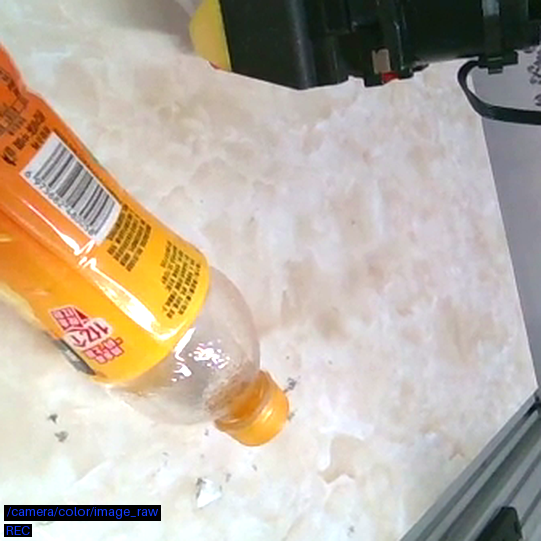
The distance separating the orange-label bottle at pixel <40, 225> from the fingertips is 12.8 centimetres.
